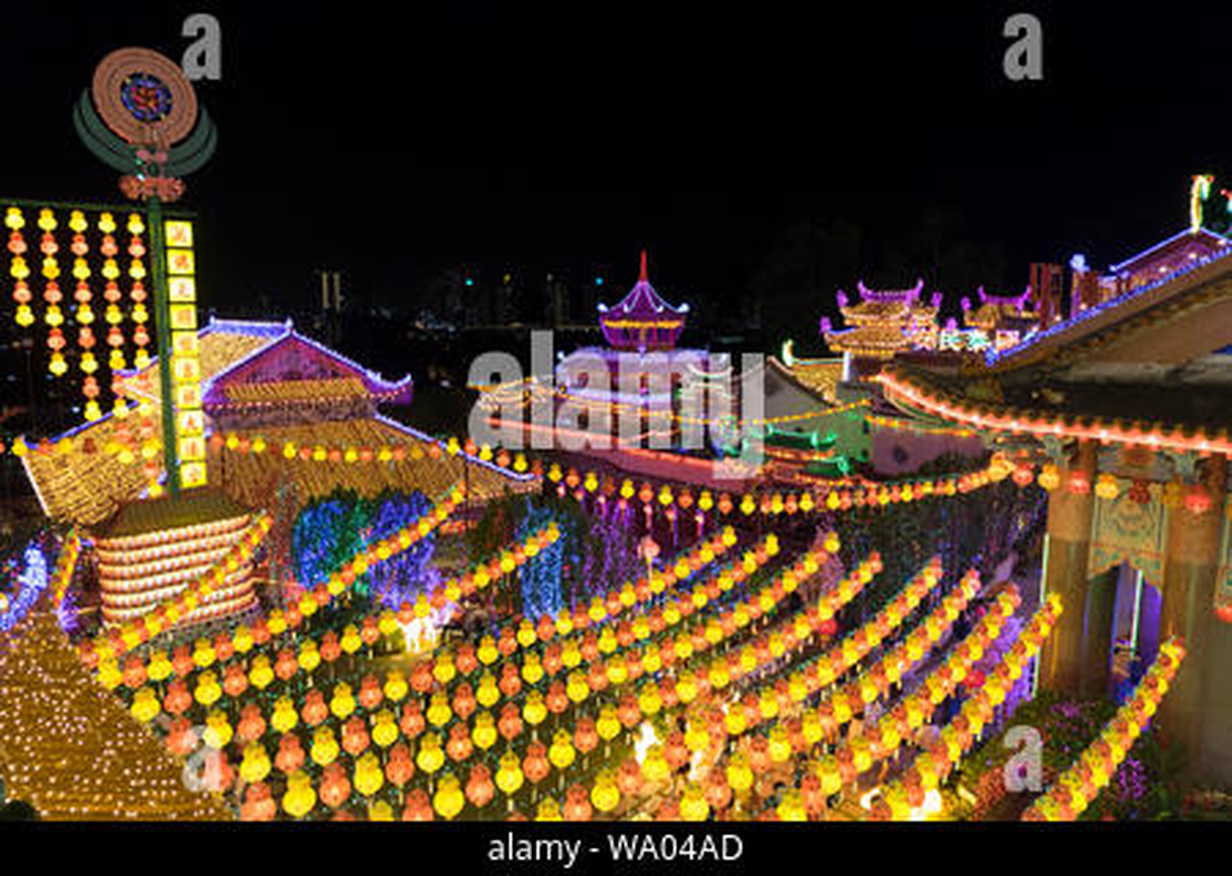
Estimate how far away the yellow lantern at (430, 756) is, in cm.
650.0
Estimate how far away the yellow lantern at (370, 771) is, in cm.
615.6
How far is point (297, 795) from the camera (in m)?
5.887
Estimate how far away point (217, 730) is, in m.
6.387
